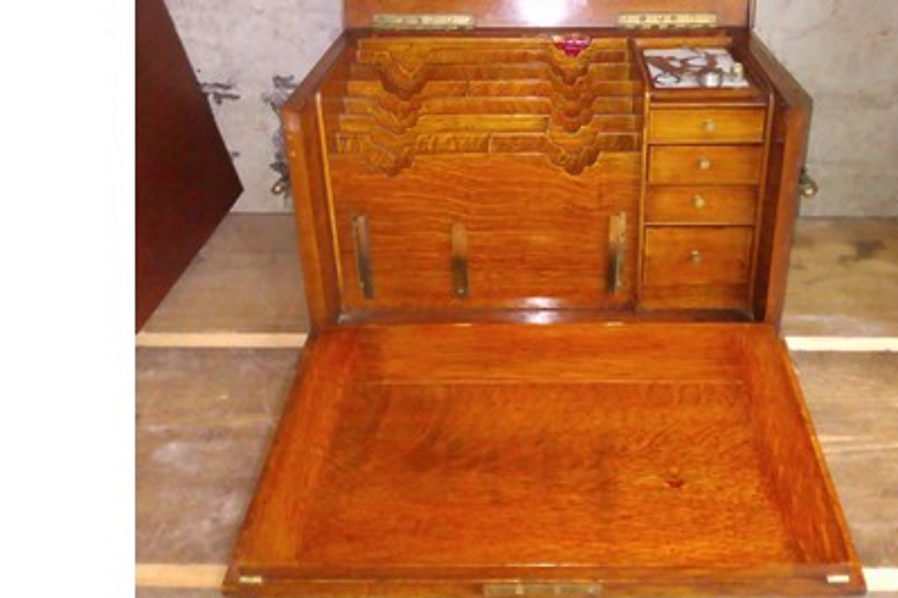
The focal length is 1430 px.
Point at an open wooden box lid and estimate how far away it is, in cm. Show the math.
Position in the image: (545, 466)
Edges: (262, 475), (820, 466)
Apparent size = √((820 - 262)² + (475 - 466)²) = 558 px
Actual size ≈ 36.0 cm
Depth = focal length · actual size / apparent size = 1430 · 36.0 / 558 = 92.3 cm
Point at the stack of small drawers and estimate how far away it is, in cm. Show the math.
Position in the image: (701, 203)
Edges: (689, 304), (712, 104)
Apparent size = √((712 - 689)² + (304 - 104)²) = 201 px
Actual size ≈ 14.9 cm
Depth = focal length · actual size / apparent size = 1430 · 14.9 / 201 = 106.0 cm
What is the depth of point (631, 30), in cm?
122.4
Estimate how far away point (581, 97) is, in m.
1.116
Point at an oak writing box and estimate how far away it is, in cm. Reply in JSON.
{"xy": [543, 216], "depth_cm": 105.1}
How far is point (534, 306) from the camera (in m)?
1.079
